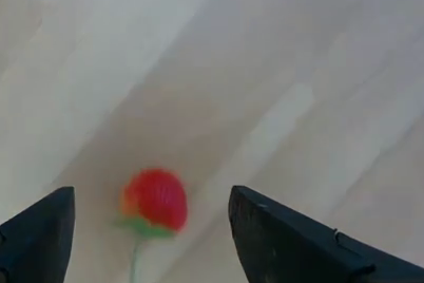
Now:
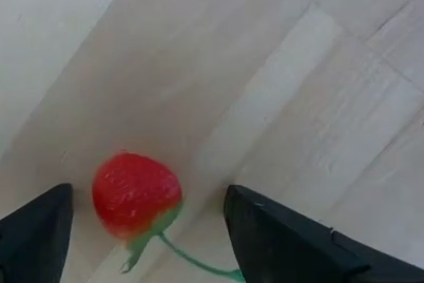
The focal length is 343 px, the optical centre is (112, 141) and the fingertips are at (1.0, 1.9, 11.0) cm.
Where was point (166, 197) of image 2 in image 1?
[175, 211]
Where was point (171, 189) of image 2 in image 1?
[180, 206]
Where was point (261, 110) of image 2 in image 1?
[259, 150]
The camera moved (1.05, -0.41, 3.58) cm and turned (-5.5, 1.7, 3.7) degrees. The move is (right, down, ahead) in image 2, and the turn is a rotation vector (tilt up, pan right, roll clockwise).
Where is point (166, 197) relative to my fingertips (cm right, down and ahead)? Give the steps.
Same point in image 1: (175, 211)
Lens distortion: small
Without the rotation = (175, 211) rotated by (5.5, -1.7, -3.7) degrees = (167, 173)
Parallax in y = 173 - 197 = -24 px
Pixels from centre = 173 - 141 = 32 px
Depth = (focal length × move down - pixels from centre × move ahead) / parallax = (343 × (-0.41) - 32 × 3.58) / (-24) = (-140.63 - 114.56) / (-24) = -255.19 / (-24) = 10.6 cm
Right of the camera = (x - centre x) × depth / focal length = (166 - 112) × 10.6 / 343 = 1.7 cm
Down from the camera = (y - centre y) × depth / focal length = (197 - 141) × 10.6 / 343 = 1.7 cm
Offset = (right, down, depth) - fingertips = (1.7, 1.7, 10.6) - (1.0, 1.9, 11.0) = (0.7, -0.2, -0.4) cm
Between the fingers? yes
